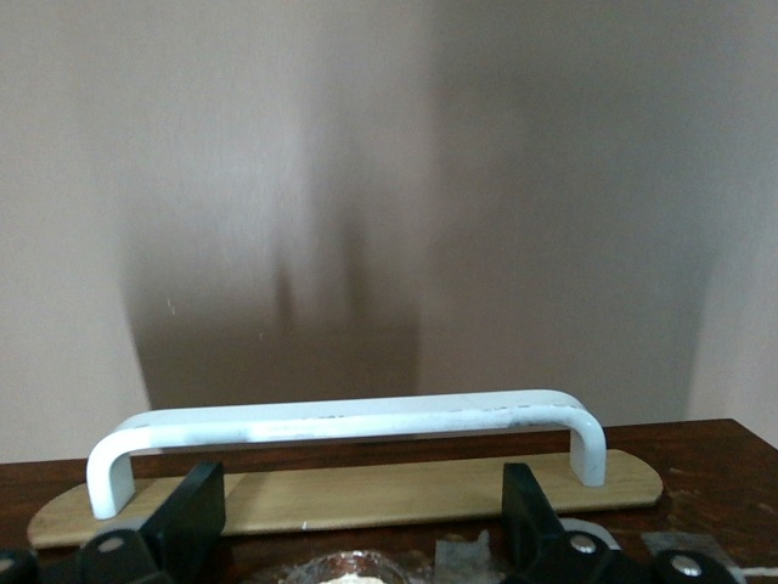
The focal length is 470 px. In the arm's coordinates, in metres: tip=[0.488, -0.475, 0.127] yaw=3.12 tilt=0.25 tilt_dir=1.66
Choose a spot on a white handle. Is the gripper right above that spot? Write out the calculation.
White handle: at (460, 413)
Spot straight below the gripper: (363, 475)
Error right in the image ≈ 0.032 m
Error up in the image ≈ 0.027 m
Image right, in the arm's axes = (cos(yaw), sin(yaw)) = (cos(3.12), sin(3.12)) = (-1.000, 0.022)
Image up, in the arm's axes = (-sin(yaw), cos(yaw)) = (-0.022, -1.000)
Move = error right × image right + error up × image up = 0.032 × (-1.000, 0.022) + 0.027 × (-0.022, -1.000) = (-0.033, -0.026) m
New position = tip + move = (0.488, -0.475) + (-0.033, -0.026) = (0.455, -0.501) m
Distance to move = √((-0.033)² + (-0.026)²) = 0.042 m
Lined up (within 0.02 m)? 0.042 ≥ 0.02, so no
